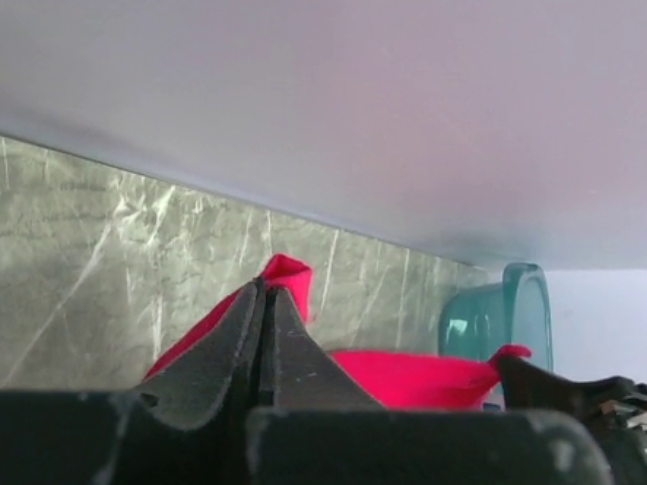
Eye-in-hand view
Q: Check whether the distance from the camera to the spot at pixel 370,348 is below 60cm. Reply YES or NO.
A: YES.
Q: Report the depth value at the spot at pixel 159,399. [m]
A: I'd say 0.074m.
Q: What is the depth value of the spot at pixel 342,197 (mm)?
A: Estimated at 352mm.
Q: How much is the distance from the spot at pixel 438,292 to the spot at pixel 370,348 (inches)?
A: 7.3in or so.
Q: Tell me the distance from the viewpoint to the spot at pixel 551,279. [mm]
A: The camera is 841mm from the spot at pixel 551,279.
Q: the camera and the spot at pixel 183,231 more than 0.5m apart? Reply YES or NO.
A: NO.
